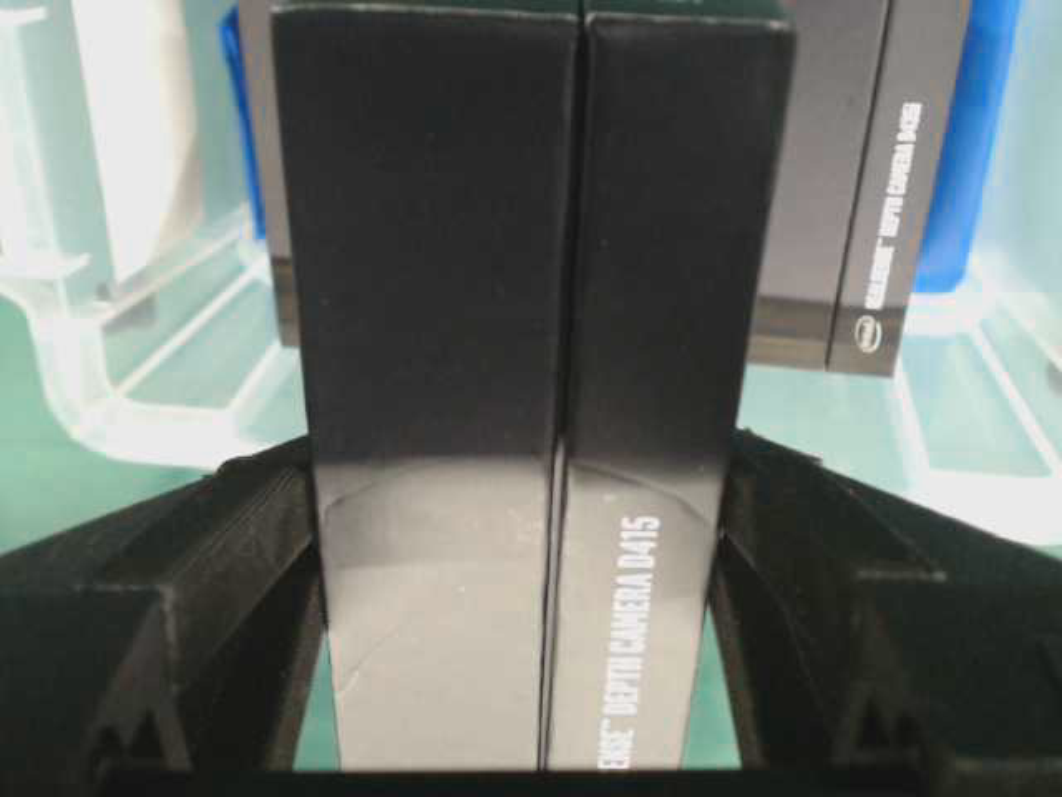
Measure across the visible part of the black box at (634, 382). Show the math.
Physical size ≈ 2.0 cm
Opposite edges: (570, 379), (739, 388)
Size in the image = √((739 - 570)² + (388 - 379)²) = 169 px
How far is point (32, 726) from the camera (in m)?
0.079
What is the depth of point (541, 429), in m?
0.130
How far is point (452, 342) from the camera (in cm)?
12.5
